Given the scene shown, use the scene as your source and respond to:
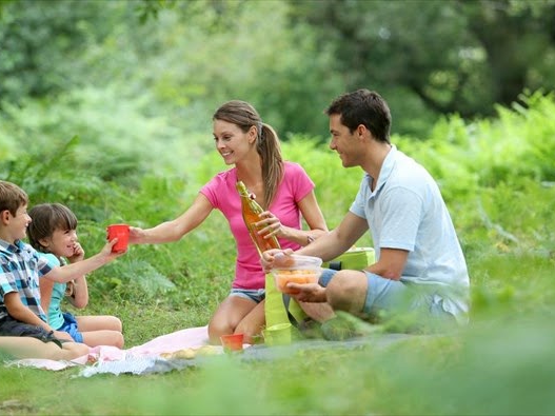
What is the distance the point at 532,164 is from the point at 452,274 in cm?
1304

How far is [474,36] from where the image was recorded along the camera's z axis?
5430 cm

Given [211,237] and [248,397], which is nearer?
[248,397]

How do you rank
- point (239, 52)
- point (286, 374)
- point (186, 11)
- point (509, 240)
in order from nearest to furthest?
point (286, 374) < point (509, 240) < point (186, 11) < point (239, 52)

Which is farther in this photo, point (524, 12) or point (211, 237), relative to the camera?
point (524, 12)

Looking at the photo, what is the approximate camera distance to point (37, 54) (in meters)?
37.5

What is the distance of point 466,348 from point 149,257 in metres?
11.9

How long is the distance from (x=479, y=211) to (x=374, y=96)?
28.6 ft

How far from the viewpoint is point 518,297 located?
464 centimetres

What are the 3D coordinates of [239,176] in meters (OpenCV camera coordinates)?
(-0.22, -0.18, 12.15)

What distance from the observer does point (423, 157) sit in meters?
25.4

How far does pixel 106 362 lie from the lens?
9.89m

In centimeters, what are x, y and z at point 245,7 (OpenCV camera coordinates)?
(-79, -501, 5287)

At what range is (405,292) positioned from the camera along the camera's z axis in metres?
4.40

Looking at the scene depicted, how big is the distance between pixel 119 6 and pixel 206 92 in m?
16.5

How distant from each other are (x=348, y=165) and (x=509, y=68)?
4527 centimetres

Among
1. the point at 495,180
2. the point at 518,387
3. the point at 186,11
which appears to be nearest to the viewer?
the point at 518,387

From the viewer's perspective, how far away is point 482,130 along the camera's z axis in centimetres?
2721

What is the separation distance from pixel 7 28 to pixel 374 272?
27134 mm

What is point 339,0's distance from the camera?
54289 mm

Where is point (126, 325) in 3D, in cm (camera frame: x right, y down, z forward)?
(-92, 72, 1286)

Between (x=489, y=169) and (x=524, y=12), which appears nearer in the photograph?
(x=489, y=169)

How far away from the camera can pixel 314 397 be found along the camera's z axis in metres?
4.29
